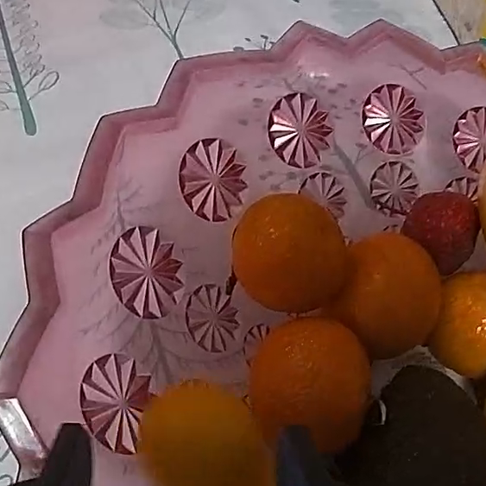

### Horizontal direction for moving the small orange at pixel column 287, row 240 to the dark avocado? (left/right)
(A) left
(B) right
B

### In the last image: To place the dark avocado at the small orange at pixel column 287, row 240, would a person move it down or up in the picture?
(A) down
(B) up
B

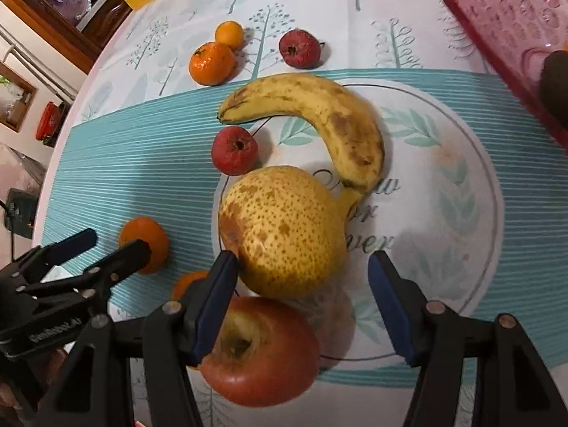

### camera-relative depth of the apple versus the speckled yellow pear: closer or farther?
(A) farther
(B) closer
A

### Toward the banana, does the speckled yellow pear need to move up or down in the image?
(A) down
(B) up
B

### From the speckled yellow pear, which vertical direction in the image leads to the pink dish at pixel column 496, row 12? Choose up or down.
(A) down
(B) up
B

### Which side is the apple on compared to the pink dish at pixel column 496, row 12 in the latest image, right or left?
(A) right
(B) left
B

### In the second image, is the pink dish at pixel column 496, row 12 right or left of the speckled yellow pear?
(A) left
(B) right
B

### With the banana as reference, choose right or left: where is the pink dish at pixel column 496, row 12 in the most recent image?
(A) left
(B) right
B

